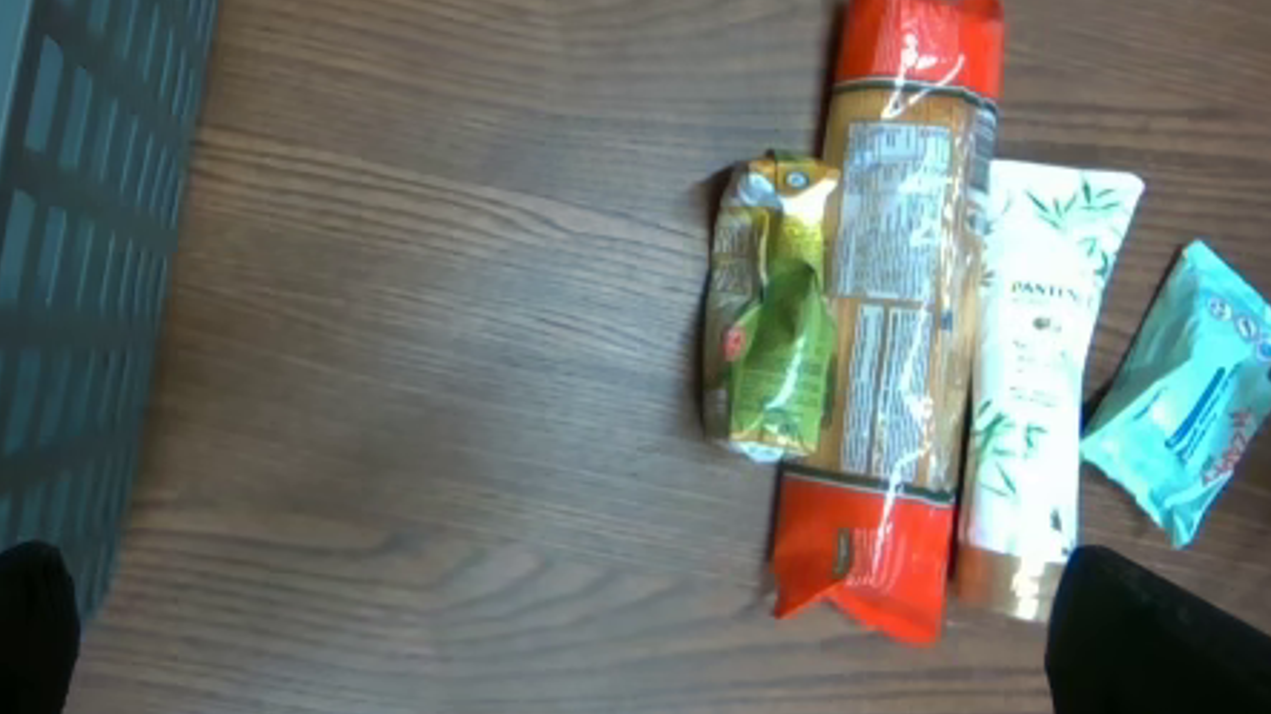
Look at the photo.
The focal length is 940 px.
[request] Can the hand, opened 0.035 m, get around the packet near (x=770, y=334)? Format: JSON
[reply] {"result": false}
[request] how long the packet near (x=770, y=334) in real life
Use metres. No need to be exact. Format: JSON
[reply] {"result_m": 0.13}
